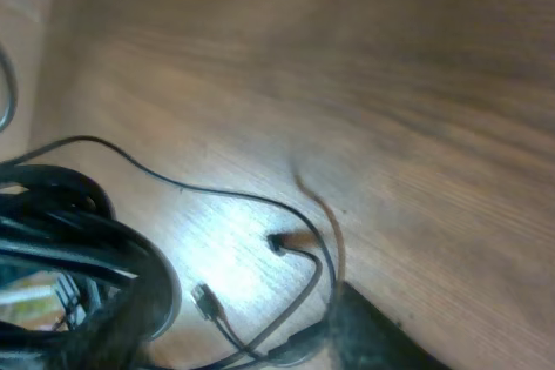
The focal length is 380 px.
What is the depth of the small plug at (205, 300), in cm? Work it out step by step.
Physical span ≈ 3.3 cm
Endpoints: (198, 286), (215, 319)
Span in pixels = sqrt((215 - 198)^2 + (319 - 286)^2) = 37 px
Distance = focal length * physical span / span in pixels = 380 * 3.3 / 37 = 33.9 cm
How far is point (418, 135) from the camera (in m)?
0.21
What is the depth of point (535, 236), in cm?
16.9
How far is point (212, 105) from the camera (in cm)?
34.7
